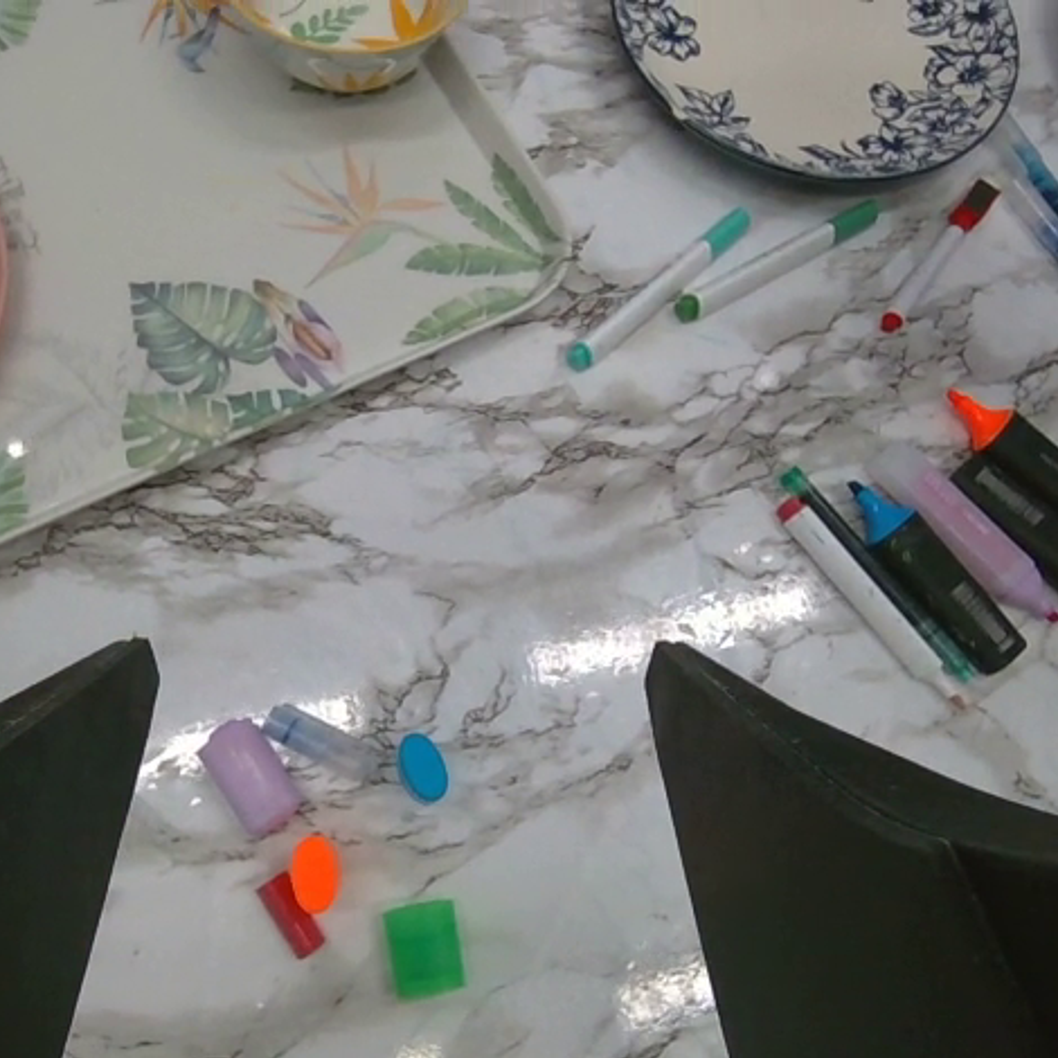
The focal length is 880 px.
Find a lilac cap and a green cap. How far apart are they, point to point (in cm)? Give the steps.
Lilac cap: at (244, 766), depth ≈ 32.8 cm
Green cap: at (424, 946), depth ≈ 31.9 cm
Offset in the image plane ≈ 9.2 cm
Depth offset = 32.8 − 31.9 = 0.9 cm
Straight-line distance = √(offset in the image plane² + depth offset²) = √(9.2² + 0.9²) = 9.2 cm
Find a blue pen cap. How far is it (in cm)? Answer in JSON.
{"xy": [885, 516], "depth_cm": 38.0}
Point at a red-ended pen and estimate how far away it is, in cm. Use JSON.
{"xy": [984, 192], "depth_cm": 44.1}
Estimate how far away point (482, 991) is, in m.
0.327
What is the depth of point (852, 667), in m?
0.374
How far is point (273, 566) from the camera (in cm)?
36.9
